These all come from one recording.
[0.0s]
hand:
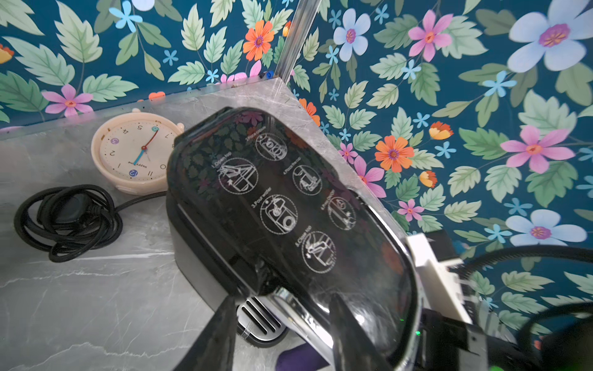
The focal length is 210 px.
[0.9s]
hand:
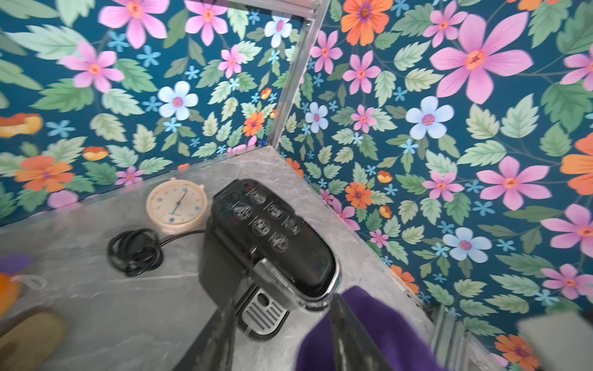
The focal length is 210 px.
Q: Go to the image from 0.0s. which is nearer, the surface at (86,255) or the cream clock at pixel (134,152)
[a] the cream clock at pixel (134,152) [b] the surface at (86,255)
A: [b] the surface at (86,255)
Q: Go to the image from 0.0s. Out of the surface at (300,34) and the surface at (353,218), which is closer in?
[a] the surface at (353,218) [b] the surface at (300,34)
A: [a] the surface at (353,218)
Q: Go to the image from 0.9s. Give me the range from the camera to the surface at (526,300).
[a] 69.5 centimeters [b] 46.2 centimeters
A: [b] 46.2 centimeters
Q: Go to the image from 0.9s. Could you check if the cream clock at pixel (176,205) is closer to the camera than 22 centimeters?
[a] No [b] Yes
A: [a] No
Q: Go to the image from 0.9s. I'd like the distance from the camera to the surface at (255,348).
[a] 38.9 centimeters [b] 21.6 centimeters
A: [a] 38.9 centimeters
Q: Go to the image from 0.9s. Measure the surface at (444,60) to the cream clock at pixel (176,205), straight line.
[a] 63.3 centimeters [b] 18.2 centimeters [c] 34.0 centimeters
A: [a] 63.3 centimeters
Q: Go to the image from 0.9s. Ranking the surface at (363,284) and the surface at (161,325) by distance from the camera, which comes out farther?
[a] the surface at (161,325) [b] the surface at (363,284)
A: [b] the surface at (363,284)
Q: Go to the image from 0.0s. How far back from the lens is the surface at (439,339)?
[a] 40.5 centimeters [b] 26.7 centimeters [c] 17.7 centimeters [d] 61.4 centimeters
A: [c] 17.7 centimeters
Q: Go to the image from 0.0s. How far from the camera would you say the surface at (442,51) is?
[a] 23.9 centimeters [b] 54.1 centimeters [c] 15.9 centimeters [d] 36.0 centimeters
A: [d] 36.0 centimeters
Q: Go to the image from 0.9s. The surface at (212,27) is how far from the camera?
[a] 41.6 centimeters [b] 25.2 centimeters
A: [a] 41.6 centimeters
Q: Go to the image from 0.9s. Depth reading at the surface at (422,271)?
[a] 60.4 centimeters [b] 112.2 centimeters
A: [a] 60.4 centimeters
